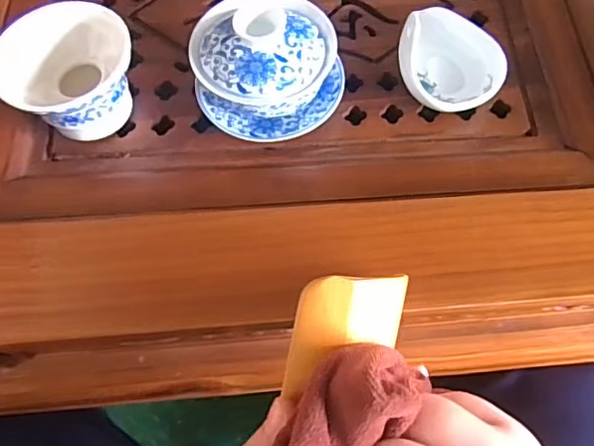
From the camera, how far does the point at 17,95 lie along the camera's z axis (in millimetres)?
363

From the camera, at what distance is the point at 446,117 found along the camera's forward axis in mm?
397

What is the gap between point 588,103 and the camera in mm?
386

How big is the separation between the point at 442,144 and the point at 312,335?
7.46 inches

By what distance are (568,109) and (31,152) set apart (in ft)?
1.25

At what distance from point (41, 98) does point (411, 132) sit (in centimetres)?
24.7

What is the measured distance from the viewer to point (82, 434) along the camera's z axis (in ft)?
1.87

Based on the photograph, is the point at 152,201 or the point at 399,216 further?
the point at 152,201

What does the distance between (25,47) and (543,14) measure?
381 millimetres

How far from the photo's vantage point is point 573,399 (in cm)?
50.7

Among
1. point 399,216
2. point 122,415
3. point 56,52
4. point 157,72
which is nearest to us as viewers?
point 399,216

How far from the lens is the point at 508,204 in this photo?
1.070 ft

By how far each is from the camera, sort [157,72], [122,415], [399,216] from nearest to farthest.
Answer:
[399,216]
[157,72]
[122,415]

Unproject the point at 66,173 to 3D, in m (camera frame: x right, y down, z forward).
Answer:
(-0.153, -0.035, 0.397)

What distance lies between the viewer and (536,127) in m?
0.39

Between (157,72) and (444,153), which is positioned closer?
(444,153)

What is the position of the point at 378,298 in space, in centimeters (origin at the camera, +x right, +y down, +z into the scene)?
(4.1, 3.6, 27.7)

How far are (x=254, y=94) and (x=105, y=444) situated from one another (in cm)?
40.7

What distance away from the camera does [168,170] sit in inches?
15.66

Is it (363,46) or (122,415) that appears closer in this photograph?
(363,46)

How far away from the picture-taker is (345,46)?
428 mm

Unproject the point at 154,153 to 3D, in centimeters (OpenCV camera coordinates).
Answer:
(-9.8, -5.0, 40.5)

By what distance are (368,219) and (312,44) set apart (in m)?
0.12
